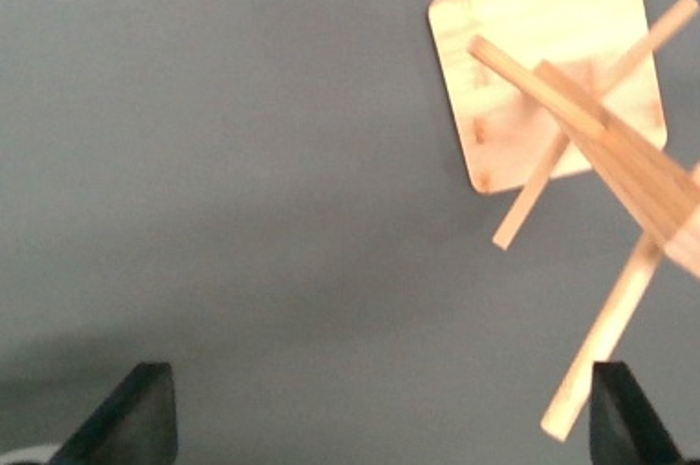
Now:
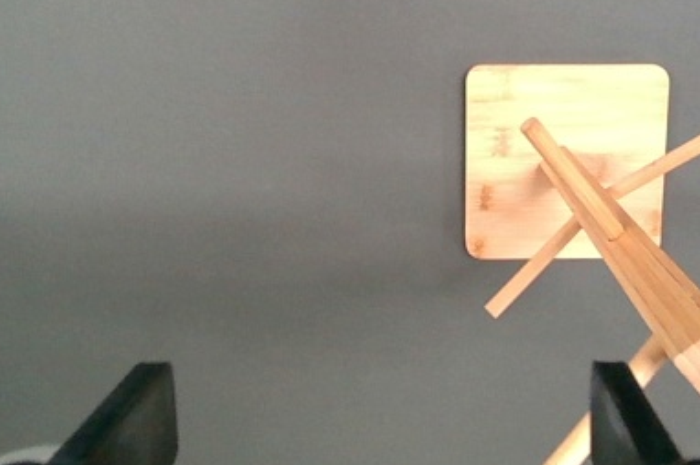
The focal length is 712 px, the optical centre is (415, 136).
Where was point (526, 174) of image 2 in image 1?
[513, 97]
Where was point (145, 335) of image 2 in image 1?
[184, 346]
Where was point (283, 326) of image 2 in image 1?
[313, 306]
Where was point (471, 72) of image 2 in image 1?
[432, 8]
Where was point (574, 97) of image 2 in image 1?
[543, 7]
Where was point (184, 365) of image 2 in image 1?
[228, 365]
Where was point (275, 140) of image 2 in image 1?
[256, 125]
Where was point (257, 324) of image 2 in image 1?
[288, 310]
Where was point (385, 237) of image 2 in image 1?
[390, 194]
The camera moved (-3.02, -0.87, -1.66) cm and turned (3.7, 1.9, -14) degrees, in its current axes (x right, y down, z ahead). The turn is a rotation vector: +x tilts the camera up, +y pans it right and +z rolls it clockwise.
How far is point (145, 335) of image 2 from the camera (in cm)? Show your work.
Same point in image 1: (184, 346)
Lens distortion: small
Corrected for the turn = (184, 346) rotated by (-3.7, -1.9, 14) degrees = (102, 332)
Parallax in x = 102 - 145 = -43 px
Pixels from centre = 102 - 415 = -313 px
Depth = (focal length · move right - pixels from centre · move ahead) / parallax = (712 · (-3.02) - (-313) · (-1.66)) / (-43) = (-2150.24 - 519.58) / (-43) = -2669.82 / (-43) = 62.1 cm
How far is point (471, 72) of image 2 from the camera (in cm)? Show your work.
Same point in image 1: (432, 8)
Lens distortion: small
Corrected for the turn = (432, 8) rotated by (-3.7, -1.9, 14) degrees = (433, 60)
Parallax in x = 433 - 471 = -38 px
Pixels from centre = 433 - 415 = 18 px
Depth = (focal length · move right - pixels from centre · move ahead) / parallax = (712 · (-3.02) - 18 · (-1.66)) / (-38) = (-2150.24 - (-29.88)) / (-38) = -2120.36 / (-38) = 55.8 cm
